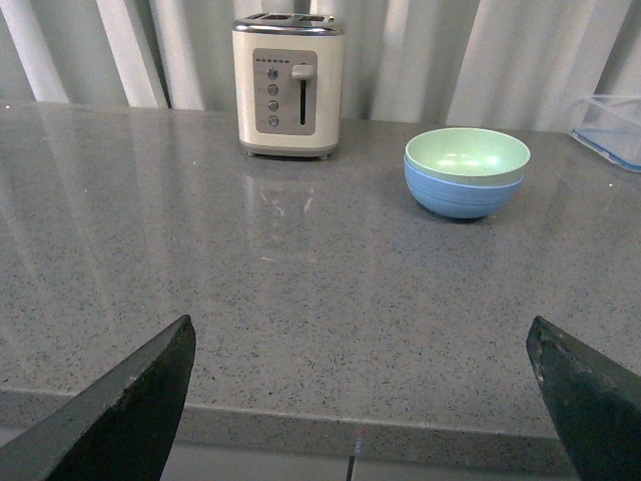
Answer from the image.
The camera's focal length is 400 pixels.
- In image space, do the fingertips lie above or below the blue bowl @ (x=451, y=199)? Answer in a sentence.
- In the photo, the fingertips are below the blue bowl @ (x=451, y=199).
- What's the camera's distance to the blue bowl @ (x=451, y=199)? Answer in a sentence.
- It's roughly 0.421 m from the lens.
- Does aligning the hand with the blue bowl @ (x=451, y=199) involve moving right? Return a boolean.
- true
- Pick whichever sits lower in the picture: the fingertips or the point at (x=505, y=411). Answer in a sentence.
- In the picture, the point at (x=505, y=411) appears lower than the fingertips.
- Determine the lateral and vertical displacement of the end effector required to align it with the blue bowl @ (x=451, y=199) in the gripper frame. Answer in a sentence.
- Shift 0.129 m to the right and 0.099 m down.
